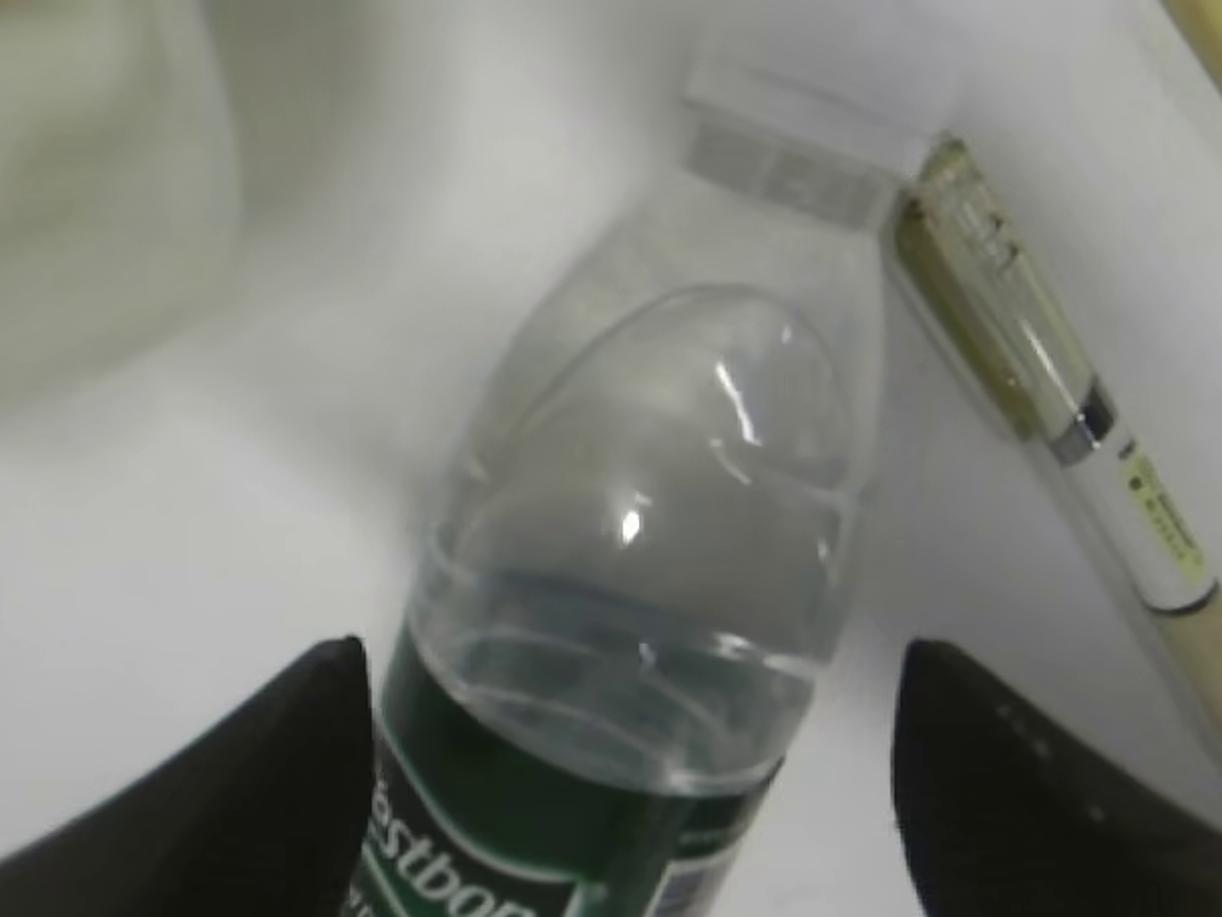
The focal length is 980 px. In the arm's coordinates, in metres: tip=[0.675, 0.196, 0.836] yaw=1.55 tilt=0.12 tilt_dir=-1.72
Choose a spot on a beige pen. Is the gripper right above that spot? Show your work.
Beige pen: pixel (1060, 385)
Where the gripper would land: (628, 693)
Offset right in the image ≈ 0.061 m
Offset up in the image ≈ 0.028 m
Image right, in the arm's axes = (cos(yaw), sin(yaw)) = (cos(1.55), sin(1.55)) = (0.021, 1.000)
Image up, in the arm's axes = (-sin(yaw), cos(yaw)) = (-1.000, 0.021)
Move = offset right × image right + offset up × image up = 0.061 × (0.021, 1.000) + 0.028 × (-1.000, 0.021) = (-0.027, 0.062) m
New position = tip + move = (0.675, 0.196) + (-0.027, 0.062) = (0.648, 0.258) m
Length of the move = √((-0.027)² + 0.062²) = 0.068 m
Lined up (within 0.02 m)? 0.068 ≥ 0.02, so no
